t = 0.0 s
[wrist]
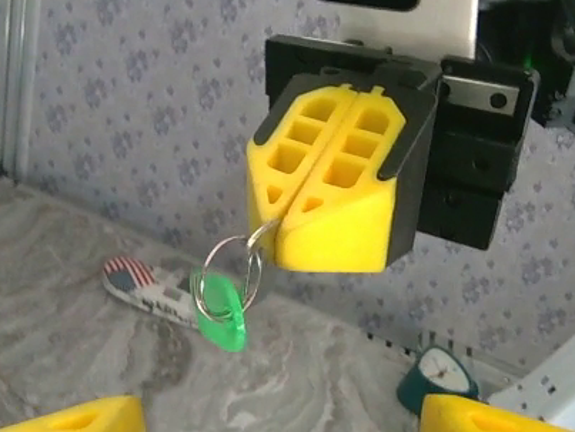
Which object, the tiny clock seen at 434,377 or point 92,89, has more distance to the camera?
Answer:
Point 92,89
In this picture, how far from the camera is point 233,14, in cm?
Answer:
74.6 cm
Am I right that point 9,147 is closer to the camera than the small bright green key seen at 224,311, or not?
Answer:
No
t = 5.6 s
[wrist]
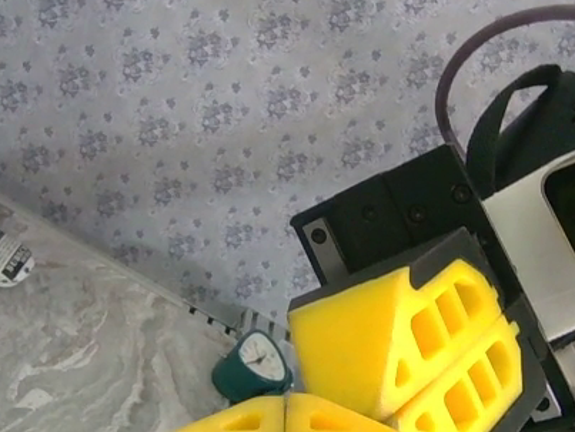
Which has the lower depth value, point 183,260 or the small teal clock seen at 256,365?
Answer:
The small teal clock seen at 256,365
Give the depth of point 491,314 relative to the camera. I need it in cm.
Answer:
15.2 cm
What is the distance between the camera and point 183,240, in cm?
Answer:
80.2 cm
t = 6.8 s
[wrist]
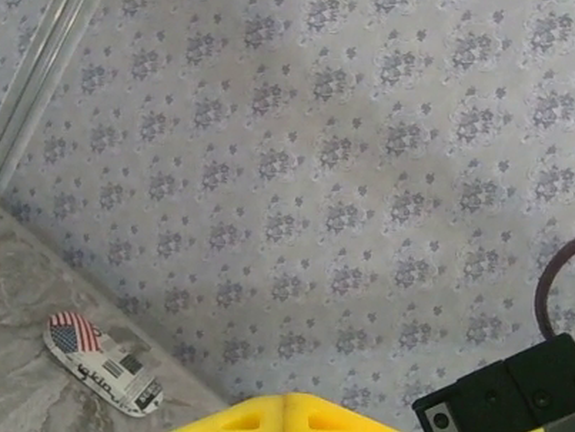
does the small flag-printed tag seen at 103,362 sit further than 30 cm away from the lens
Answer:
Yes
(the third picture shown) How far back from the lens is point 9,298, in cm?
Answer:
68.4 cm
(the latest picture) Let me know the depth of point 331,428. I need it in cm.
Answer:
7.8 cm
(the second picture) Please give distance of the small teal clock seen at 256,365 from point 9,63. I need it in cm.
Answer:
48.8 cm
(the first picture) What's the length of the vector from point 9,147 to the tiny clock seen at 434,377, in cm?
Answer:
74.0 cm
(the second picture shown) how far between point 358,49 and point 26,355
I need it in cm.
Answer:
50.0 cm
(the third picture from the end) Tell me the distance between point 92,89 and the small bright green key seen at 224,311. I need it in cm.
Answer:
77.5 cm
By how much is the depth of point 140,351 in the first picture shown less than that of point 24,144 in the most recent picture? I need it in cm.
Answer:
20.0 cm
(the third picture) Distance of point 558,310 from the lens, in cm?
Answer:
70.0 cm
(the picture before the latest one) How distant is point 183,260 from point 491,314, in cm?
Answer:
69.8 cm
